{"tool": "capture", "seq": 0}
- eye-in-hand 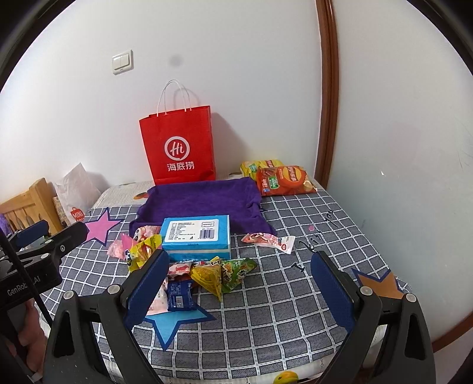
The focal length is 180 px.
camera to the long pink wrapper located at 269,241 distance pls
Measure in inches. 15.2
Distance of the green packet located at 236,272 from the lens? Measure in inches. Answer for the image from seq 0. 12.1
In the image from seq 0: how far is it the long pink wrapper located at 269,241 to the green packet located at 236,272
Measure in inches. 4.4
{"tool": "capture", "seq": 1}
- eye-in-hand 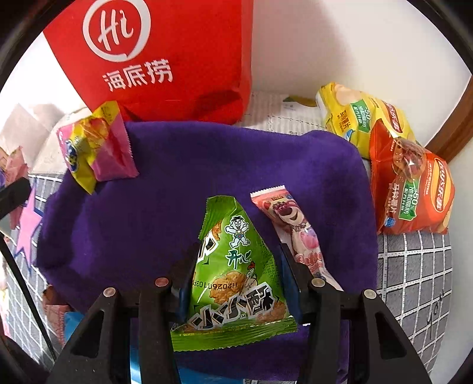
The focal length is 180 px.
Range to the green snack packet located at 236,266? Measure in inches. 3.1
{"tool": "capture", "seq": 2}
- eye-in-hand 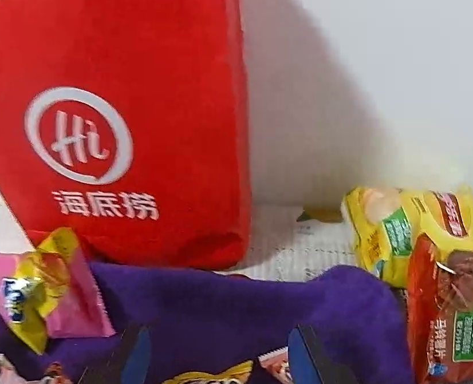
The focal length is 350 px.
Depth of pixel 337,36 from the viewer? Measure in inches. 11.6
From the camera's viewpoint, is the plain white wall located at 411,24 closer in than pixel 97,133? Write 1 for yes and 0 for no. 0
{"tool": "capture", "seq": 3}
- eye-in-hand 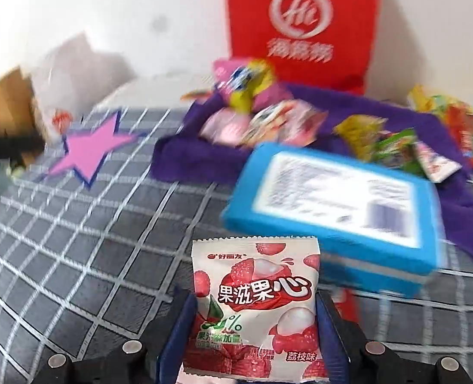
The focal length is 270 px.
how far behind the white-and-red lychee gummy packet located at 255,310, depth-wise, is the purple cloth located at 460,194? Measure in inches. 4.2
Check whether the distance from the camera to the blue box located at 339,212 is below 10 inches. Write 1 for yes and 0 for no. 1
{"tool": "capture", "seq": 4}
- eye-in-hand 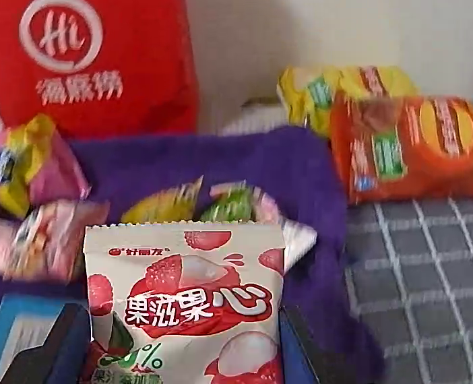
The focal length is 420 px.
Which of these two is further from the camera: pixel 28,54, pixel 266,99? pixel 266,99
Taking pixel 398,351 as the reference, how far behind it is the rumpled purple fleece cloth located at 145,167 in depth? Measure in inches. 5.7
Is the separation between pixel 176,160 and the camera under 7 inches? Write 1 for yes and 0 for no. 0
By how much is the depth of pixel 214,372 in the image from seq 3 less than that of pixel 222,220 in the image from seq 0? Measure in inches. 12.1
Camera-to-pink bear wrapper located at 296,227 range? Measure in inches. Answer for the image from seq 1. 5.3
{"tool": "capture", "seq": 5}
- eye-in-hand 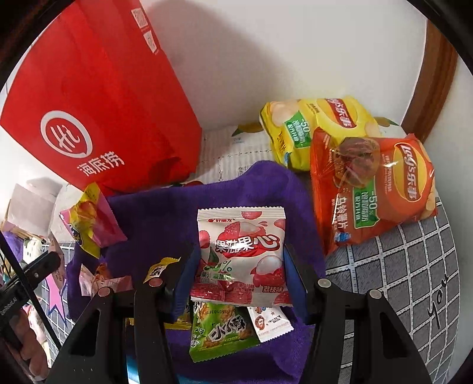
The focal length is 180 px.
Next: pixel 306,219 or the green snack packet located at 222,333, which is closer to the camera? green snack packet located at 222,333
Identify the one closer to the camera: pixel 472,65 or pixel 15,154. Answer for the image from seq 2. pixel 15,154
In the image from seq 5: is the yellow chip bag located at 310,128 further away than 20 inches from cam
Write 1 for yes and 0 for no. 0
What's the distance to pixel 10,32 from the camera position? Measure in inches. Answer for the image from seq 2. 6.9
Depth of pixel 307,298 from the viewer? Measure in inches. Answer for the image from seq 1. 2.7
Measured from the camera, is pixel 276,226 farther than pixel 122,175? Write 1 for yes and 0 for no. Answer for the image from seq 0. 0
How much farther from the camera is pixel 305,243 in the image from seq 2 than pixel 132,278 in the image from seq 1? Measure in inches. 8.5
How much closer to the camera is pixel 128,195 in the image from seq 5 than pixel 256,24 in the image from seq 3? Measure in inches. 5.4
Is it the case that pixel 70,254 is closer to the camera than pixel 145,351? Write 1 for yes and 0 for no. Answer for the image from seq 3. 0
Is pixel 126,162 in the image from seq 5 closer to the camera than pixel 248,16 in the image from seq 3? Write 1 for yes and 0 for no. 1
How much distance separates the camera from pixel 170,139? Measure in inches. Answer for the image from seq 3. 10.8
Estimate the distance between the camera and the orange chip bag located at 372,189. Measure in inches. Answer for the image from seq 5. 5.5
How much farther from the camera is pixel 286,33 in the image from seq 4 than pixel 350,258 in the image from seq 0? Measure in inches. 5.8
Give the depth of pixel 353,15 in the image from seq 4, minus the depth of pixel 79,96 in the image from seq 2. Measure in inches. 10.7
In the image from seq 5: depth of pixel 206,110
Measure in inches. 10.4
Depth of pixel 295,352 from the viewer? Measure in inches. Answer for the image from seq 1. 4.4
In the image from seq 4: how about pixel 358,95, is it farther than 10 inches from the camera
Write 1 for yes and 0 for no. 1
